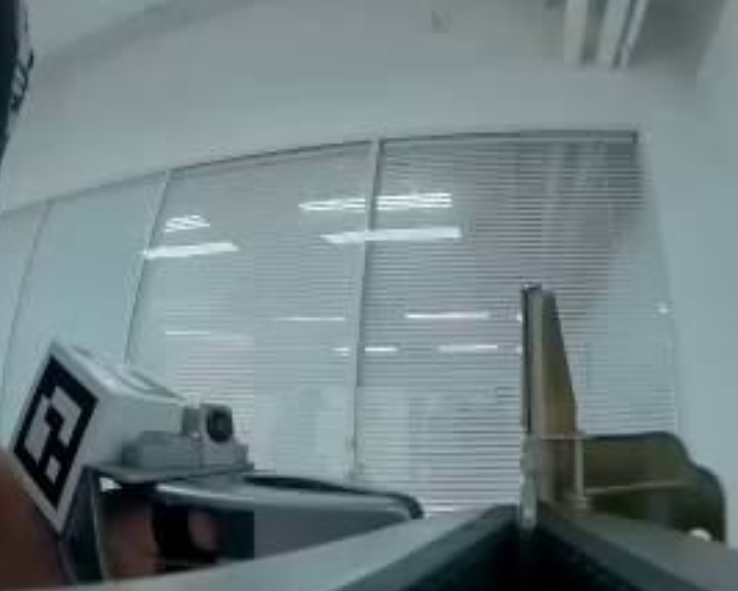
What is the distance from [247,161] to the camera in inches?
76.85

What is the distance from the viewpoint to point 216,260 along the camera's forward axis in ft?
6.027

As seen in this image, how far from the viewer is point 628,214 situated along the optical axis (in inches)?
51.73

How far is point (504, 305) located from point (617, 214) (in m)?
0.561

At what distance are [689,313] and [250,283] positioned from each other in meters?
1.665

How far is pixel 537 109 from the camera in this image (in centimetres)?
154.7

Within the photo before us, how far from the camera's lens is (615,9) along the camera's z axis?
123.9cm

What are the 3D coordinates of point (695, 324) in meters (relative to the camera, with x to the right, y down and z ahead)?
(1.078, 0.105, 1.111)

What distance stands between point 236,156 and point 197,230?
0.375 meters

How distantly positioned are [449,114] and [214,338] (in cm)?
131.2

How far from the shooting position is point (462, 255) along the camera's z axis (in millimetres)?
1482

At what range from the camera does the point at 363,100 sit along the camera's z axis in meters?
1.840

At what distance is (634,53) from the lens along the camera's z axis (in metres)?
1.483

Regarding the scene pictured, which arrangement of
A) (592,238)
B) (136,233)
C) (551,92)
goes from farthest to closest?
1. (136,233)
2. (551,92)
3. (592,238)

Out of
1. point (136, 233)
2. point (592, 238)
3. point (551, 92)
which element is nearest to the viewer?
point (592, 238)

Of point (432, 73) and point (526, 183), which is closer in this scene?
point (526, 183)

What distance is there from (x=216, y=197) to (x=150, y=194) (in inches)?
17.89

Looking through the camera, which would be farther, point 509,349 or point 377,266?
point 377,266

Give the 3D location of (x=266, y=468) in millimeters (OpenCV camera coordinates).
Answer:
(-386, 605, 1505)

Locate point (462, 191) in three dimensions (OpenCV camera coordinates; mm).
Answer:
(345, -401, 1557)

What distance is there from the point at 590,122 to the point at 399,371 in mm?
1240

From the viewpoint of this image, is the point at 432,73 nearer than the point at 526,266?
No

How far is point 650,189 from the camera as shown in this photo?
1.298m
